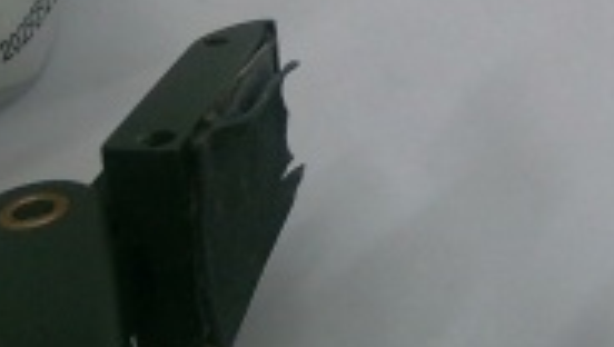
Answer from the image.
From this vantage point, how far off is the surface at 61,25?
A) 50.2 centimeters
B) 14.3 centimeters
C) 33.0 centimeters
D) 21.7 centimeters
B
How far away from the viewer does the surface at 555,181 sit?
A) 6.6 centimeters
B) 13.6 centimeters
B
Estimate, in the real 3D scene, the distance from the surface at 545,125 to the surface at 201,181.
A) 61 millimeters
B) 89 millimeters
B
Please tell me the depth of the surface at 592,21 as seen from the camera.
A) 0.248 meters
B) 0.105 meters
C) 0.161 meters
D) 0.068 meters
C
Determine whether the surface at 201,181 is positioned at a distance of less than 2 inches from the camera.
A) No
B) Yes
A
